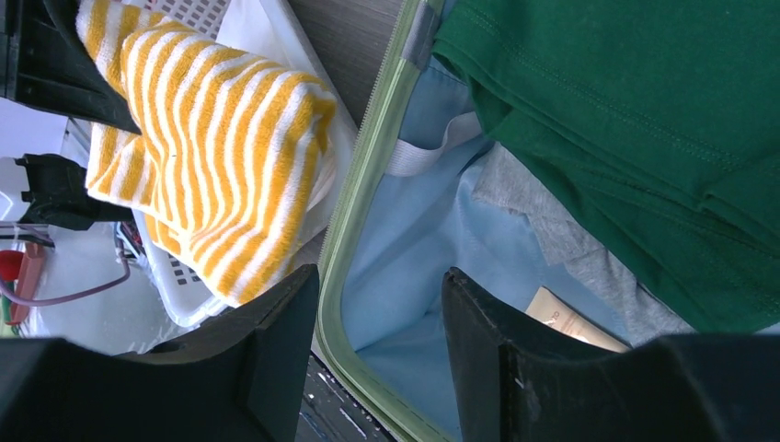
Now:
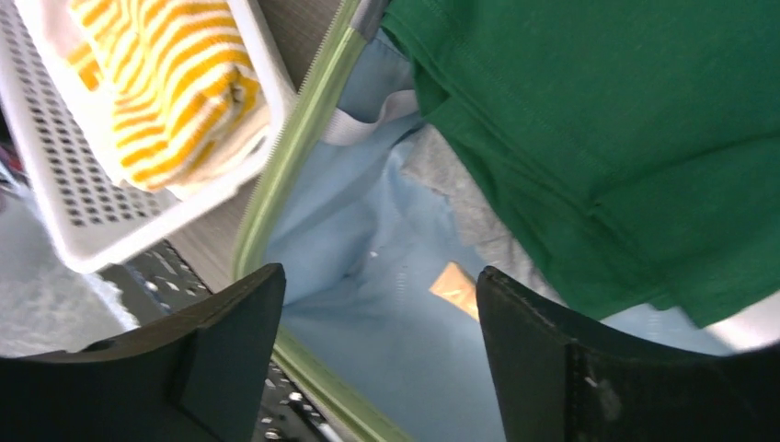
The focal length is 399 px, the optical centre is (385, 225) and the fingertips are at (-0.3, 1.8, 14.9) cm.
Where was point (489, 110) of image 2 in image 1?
[557, 115]
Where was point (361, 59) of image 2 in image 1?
[417, 89]
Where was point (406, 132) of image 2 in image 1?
[472, 156]
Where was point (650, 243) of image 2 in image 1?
out of view
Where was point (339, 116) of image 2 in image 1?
[402, 147]
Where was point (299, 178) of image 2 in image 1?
[369, 214]
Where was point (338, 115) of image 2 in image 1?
[400, 146]
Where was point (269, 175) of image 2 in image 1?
[339, 213]
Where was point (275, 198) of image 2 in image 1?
[347, 235]
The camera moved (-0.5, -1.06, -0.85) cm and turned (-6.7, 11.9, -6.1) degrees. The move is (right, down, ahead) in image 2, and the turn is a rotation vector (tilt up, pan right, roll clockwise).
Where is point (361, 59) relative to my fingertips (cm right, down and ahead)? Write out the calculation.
Match in image 1: (417, 89)
Lens distortion: small
With the camera's turn undone = (417, 89) rotated by (6.7, -11.9, 6.1) degrees = (351, 34)
Disparity in y = 34 − 59 = -25 px
Pixels from centre = 34 − 225 = -191 px
Depth = (focal length × move down − pixels from centre × move ahead) / disparity = (399 × (-1.06) − (-191) × (-0.85)) / (-25) = (-422.94 − 162.35) / (-25) = -585.29 / (-25) = 23.4 cm
Right of the camera = (x − centre x) × depth / focal length = (361 − 385) × 23.4 / 399 = -1.4 cm
Down from the camera = (y − centre y) × depth / focal length = (59 − 225) × 23.4 / 399 = -9.7 cm
Offset = (right, down, depth) − fingertips = (-1.4, -9.7, 23.4) − (-0.3, 1.8, 14.9) = (-1.1, -11.5, 8.5) cm
Between the fingers? no
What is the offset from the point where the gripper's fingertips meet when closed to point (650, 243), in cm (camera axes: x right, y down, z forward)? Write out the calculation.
Match in image 1: out of view, so can't triangulate
Depth ≈ 20.7 cm
Right of the camera ≈ 13.9 cm
Down from the camera ≈ 0.9 cm
Offset = (right, down, depth) − fingertips = (13.9, 0.9, 20.7) − (-0.3, 1.8, 14.9) = (14.2, -0.9, 5.8) cm
Between the fingers? no
